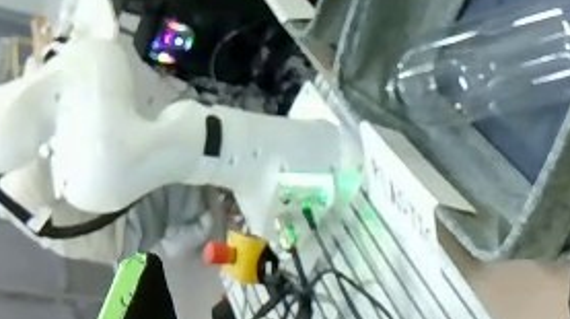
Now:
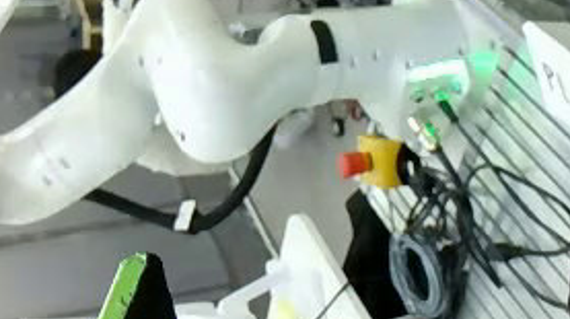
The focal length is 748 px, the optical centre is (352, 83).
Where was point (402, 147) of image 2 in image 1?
[265, 247]
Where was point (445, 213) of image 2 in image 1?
[290, 312]
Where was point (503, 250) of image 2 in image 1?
out of view
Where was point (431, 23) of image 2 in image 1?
[311, 137]
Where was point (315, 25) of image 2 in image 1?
[210, 120]
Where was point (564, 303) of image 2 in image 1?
out of view
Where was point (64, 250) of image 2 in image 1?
out of view
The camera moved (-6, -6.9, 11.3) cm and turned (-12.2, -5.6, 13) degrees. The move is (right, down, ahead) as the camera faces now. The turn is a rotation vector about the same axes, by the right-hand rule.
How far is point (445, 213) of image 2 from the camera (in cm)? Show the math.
In image 1: (290, 312)
Lens distortion: too large to triangulate
Depth by eye ≈ 101.2 cm
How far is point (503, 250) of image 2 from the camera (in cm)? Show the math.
In image 1: out of view, so can't triangulate
Depth by eye ≈ 91.6 cm
